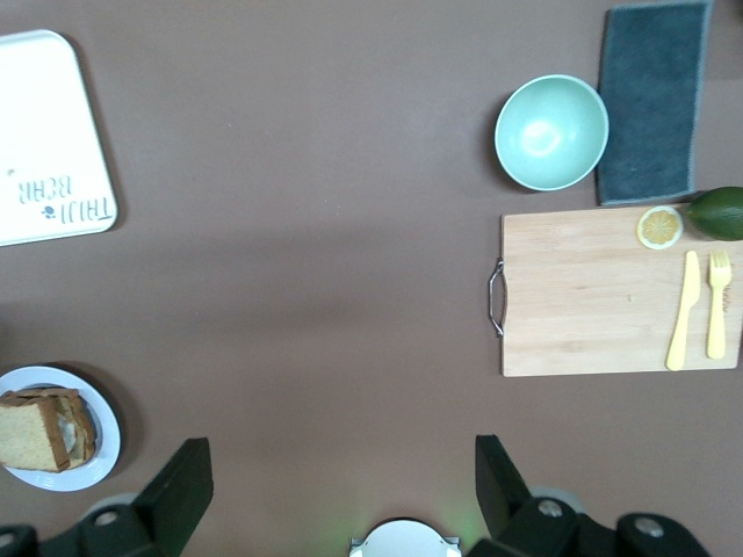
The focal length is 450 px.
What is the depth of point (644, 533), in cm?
9.2
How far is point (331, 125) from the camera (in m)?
0.595
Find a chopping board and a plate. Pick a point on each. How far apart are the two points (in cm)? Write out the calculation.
Chopping board: pixel (592, 296), depth ~ 62.1 cm
Plate: pixel (35, 376), depth ~ 68.2 cm
Difference in the image plane ~ 83.2 cm
Depth difference = 68.2 - 62.1 = 6.1 cm
Straight-line distance = sqrt(difference in the image plane**2 + depth difference**2) = sqrt(83.2**2 + 6.1**2) = 83.4 cm
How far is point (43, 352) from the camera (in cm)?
70.4
